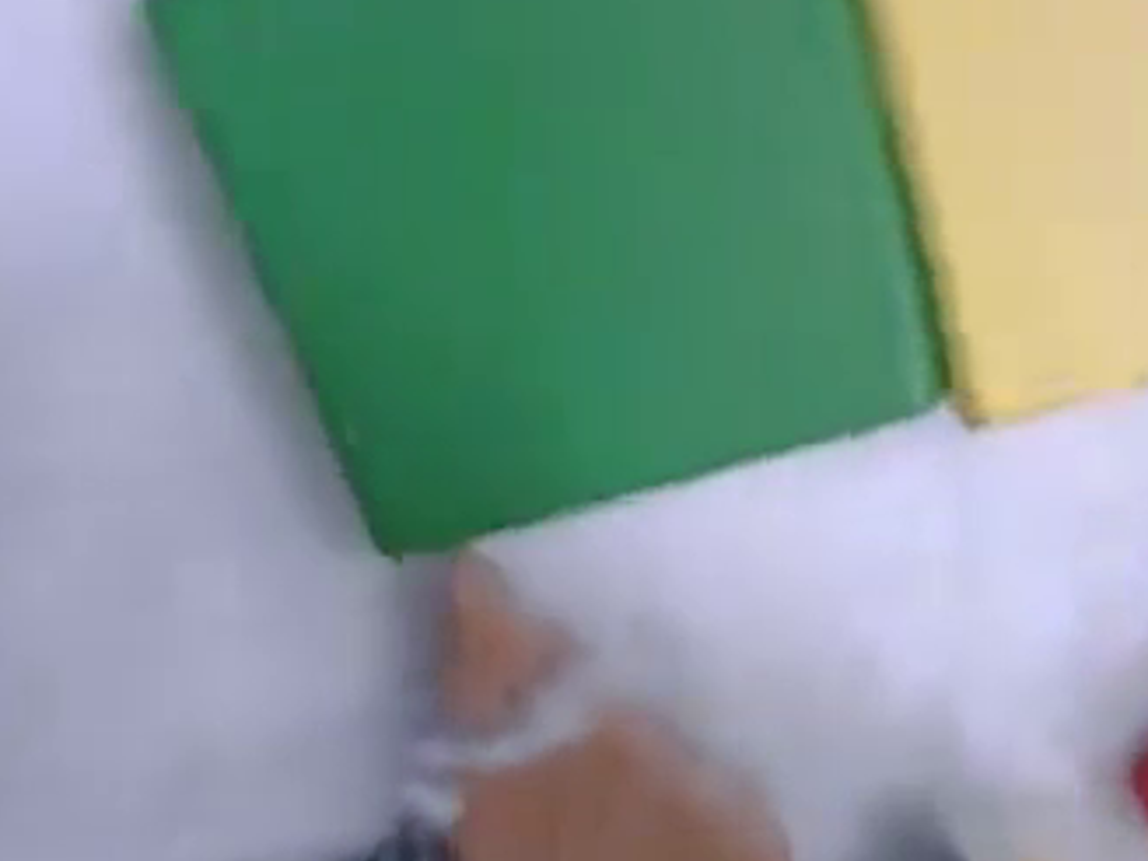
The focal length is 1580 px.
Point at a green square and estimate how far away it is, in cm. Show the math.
Location: (540, 124)
Endpoints: (263, 279), (871, 76)
Span in the image = √((871 - 263)² + (279 - 76)²) = 641 px
Real span ≈ 3.5 cm
Distance = focal length × real span / span in the image = 1580 × 3.5 / 641 = 8.6 cm
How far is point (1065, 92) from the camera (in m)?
0.085
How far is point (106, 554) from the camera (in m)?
0.107
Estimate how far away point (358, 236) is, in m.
0.088
